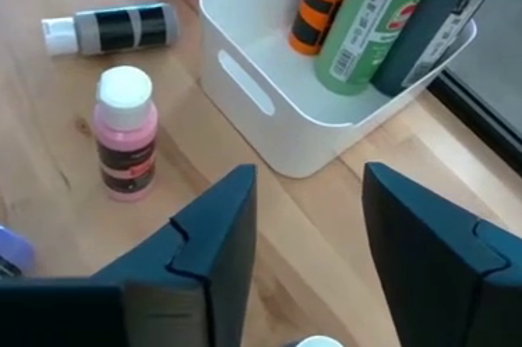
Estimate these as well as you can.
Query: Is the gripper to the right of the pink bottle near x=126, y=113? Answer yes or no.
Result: yes
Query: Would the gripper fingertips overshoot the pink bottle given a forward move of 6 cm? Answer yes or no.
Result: no
